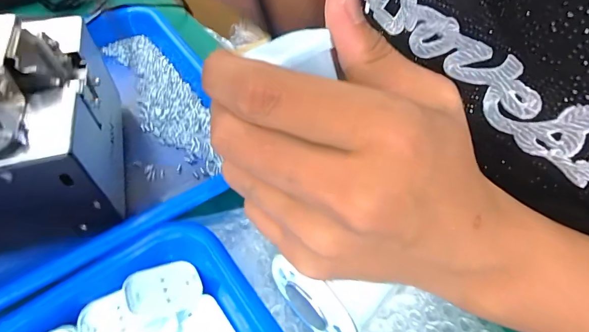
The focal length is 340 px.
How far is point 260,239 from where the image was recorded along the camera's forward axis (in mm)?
221

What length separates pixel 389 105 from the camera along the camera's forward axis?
103 mm

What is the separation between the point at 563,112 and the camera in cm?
13.5

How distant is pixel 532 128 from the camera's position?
151 mm

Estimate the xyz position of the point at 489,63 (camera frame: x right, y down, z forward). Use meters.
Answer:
(0.094, -0.049, 0.163)

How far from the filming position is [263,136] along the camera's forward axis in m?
0.107

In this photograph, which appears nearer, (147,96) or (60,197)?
(60,197)

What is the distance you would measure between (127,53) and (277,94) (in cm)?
29.5

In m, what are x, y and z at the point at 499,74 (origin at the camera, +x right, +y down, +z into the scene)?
(0.096, -0.043, 0.159)

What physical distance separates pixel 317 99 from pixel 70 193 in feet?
0.580

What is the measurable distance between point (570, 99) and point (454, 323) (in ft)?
0.448

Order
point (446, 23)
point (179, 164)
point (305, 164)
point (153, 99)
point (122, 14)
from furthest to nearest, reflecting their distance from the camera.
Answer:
point (122, 14) > point (153, 99) > point (179, 164) > point (446, 23) > point (305, 164)

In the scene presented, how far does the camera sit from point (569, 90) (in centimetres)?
12.8

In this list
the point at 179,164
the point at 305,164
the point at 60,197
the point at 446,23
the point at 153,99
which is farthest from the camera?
the point at 153,99

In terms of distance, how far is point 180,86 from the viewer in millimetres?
304

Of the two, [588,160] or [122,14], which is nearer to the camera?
[588,160]

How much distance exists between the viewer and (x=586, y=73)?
0.120 m

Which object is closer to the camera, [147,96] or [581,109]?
[581,109]

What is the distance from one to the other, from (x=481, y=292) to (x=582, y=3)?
0.369ft

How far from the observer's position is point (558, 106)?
0.444 ft

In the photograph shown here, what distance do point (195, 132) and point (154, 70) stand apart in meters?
0.093

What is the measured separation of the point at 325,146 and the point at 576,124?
107mm

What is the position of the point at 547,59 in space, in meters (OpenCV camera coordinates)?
(0.098, -0.041, 0.131)
